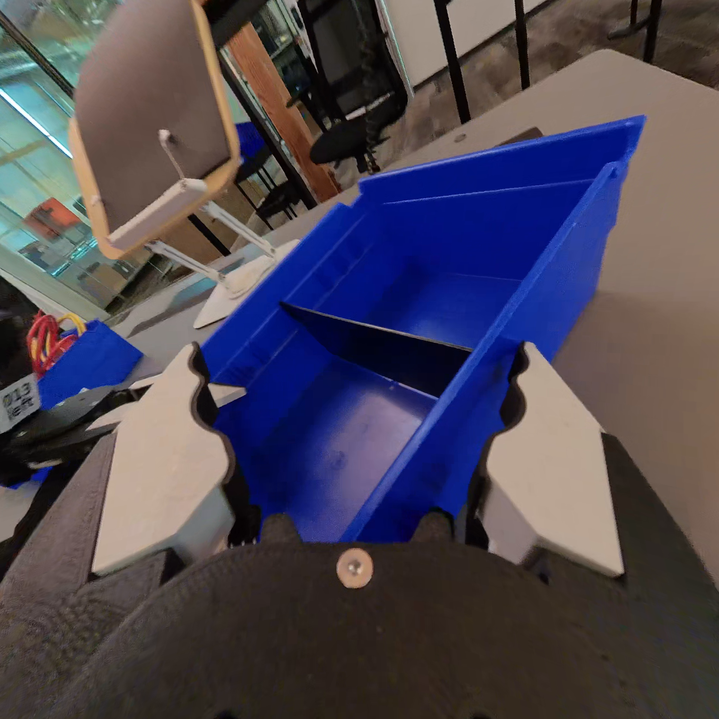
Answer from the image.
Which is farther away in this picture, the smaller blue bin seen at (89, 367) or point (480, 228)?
The smaller blue bin seen at (89, 367) is further away.

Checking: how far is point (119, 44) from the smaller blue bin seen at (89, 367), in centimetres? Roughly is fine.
Approximately 50 cm.

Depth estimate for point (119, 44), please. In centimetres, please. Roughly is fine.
Roughly 43 cm from the viewpoint.

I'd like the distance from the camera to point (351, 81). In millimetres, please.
Depth: 1766 mm.

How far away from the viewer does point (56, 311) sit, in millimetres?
Approximately 4152 mm.

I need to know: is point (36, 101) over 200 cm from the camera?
yep

